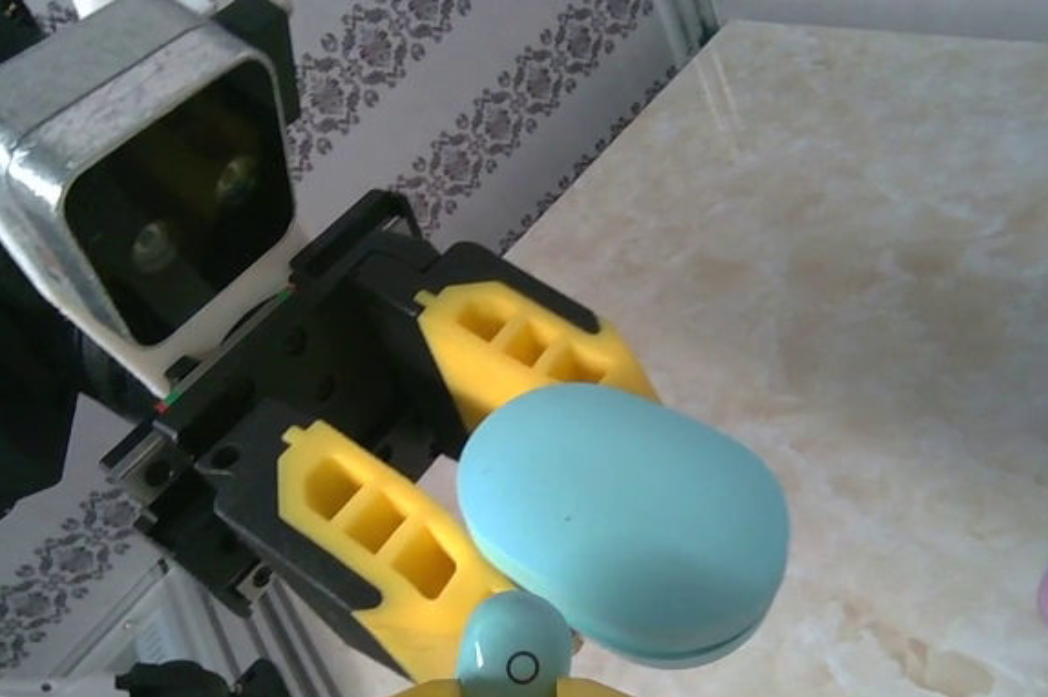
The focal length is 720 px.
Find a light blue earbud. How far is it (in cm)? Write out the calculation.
Pixel: (515, 646)
Edges: (458, 661), (555, 685)
Size in the image = √((555 − 458)² + (685 − 661)²) = 100 px
Actual size ≈ 1.3 cm
Depth = focal length × actual size / size in the image = 720 × 1.3 / 100 = 9.4 cm
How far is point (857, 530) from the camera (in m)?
0.41
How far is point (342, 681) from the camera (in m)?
0.54
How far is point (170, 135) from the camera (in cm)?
10.7
